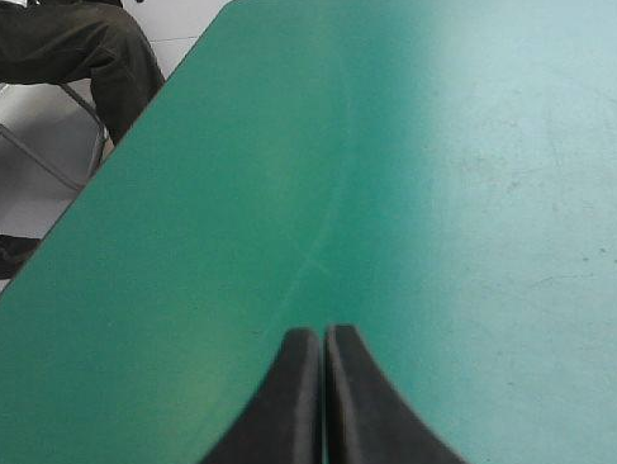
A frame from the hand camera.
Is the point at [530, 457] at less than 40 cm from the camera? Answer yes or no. Yes.
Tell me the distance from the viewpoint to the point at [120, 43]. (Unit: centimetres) 144.6 cm.
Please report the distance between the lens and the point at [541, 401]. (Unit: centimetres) 30.2 cm.
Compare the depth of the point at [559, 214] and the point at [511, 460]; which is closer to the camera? The point at [511, 460].
